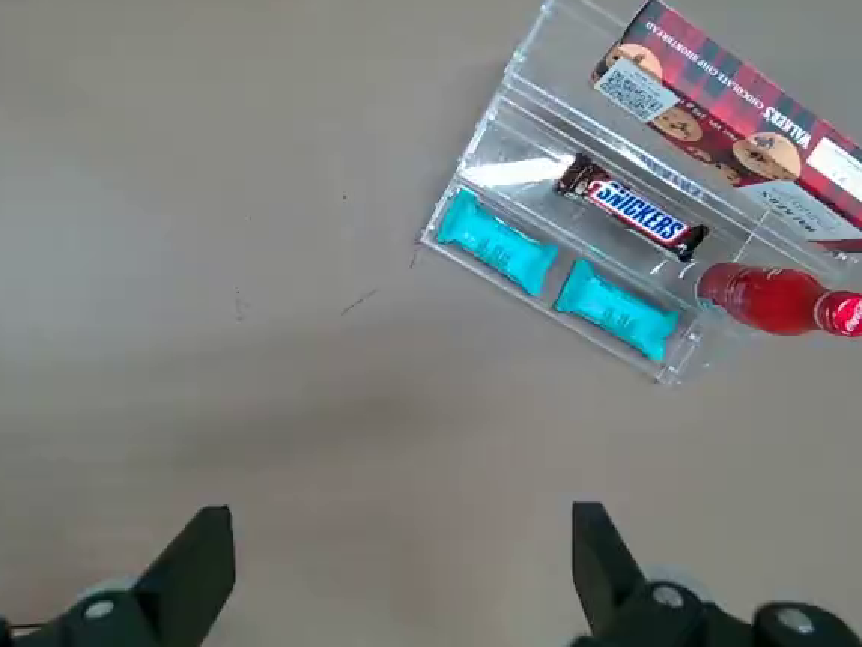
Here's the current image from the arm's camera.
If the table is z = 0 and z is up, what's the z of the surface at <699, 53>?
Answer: Its height is 23.5 centimetres.
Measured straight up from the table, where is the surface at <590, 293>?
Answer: Its height is 3.3 centimetres.
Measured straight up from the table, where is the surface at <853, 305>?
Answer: Its height is 26.0 centimetres.
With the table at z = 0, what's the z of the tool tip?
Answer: The tips are 48.0 centimetres up.
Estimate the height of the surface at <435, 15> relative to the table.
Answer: Its height is 0.0 centimetres.
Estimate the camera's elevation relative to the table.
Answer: It's 62.9 centimetres up.
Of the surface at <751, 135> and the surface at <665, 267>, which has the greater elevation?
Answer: The surface at <751, 135> is higher.
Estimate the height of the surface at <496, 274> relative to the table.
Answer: It's 0.0 centimetres up.
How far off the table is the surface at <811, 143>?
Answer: It's 23.7 centimetres up.
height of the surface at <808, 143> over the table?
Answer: It's 23.7 centimetres up.
